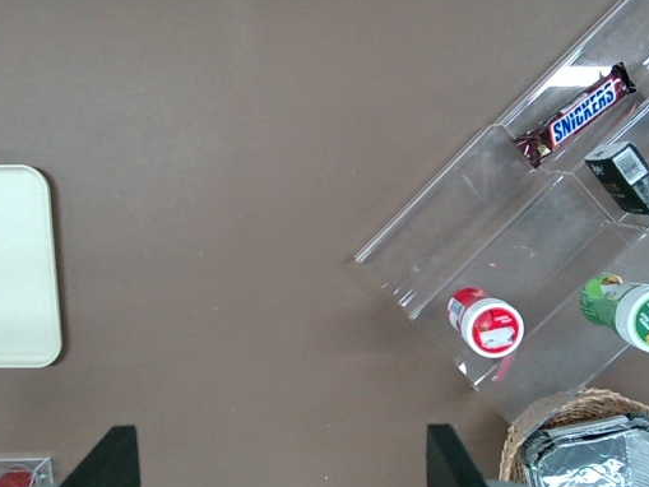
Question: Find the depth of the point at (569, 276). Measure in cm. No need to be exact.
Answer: Maybe 61 centimetres.

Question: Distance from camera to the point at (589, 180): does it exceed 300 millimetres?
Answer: Yes.

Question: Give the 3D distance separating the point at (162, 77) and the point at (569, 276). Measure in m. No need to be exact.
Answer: About 0.53 metres, straight-line.

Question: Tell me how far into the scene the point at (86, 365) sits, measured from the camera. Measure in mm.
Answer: Around 642 millimetres.

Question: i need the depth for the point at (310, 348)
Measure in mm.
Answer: I'd say 631 millimetres.

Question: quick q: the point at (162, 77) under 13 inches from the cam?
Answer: No.

